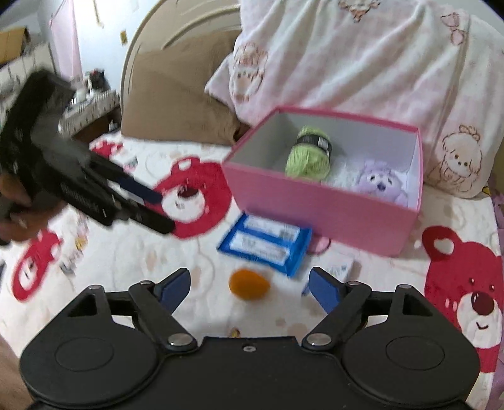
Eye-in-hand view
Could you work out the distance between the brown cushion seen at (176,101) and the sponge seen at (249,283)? 557 mm.
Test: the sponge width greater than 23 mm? Yes.
